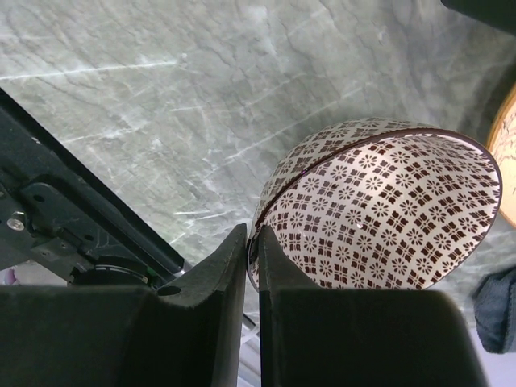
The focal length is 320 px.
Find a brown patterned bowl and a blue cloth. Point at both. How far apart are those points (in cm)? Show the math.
Brown patterned bowl: pixel (379, 203), depth ≈ 19.2 cm
Blue cloth: pixel (495, 297), depth ≈ 26.5 cm
Offset across the image ≈ 15.0 cm
Depth offset = 26.5 - 19.2 = 7.3 cm
Straight-line distance = √(offset across the image² + depth offset²) = √(15.0² + 7.3²) = 16.7 cm
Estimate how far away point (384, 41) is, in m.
0.15
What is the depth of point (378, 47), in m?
0.15
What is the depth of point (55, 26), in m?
0.14
